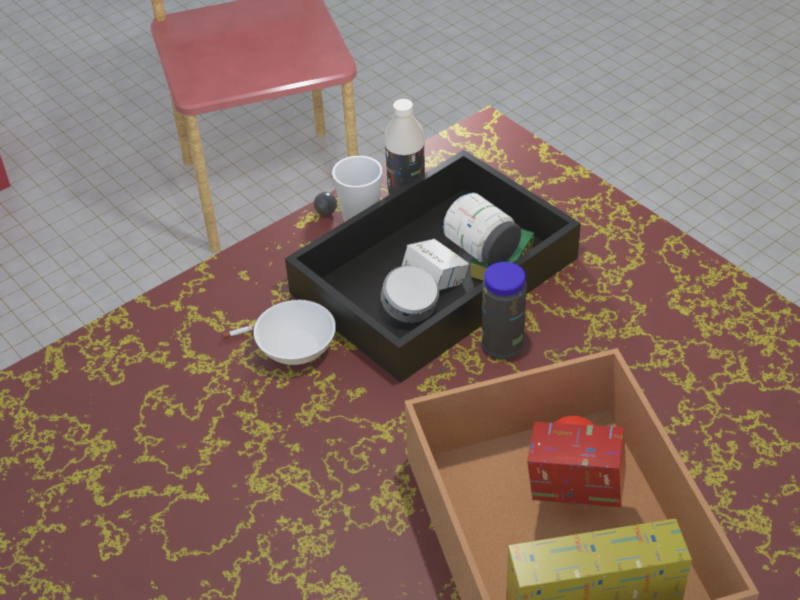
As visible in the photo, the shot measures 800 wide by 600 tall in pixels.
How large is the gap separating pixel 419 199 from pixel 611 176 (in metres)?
1.440

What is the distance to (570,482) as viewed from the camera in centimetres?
157.6

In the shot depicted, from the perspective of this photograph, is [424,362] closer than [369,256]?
Yes

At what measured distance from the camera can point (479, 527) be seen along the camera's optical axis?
164.8 cm

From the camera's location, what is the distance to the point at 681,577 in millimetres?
1448

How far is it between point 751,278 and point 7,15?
2.924 metres

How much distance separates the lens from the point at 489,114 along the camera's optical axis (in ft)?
7.509

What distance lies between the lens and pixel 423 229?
6.785 feet

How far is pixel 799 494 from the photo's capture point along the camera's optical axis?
1.671 metres

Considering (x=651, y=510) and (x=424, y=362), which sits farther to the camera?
(x=424, y=362)

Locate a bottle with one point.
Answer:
(403, 147)

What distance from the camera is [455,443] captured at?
1733 mm

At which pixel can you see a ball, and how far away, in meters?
(325,203), 2.077 meters

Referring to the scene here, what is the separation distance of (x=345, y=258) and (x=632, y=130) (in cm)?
173.8

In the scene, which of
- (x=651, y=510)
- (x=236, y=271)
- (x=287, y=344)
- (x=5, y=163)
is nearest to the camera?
(x=651, y=510)

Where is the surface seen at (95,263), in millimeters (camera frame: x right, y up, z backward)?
(-776, 93, -3220)

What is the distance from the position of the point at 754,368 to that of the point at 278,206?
5.811 ft

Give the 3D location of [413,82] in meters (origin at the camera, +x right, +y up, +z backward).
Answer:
(0.040, 0.642, -3.733)

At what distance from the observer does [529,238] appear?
78.34 inches
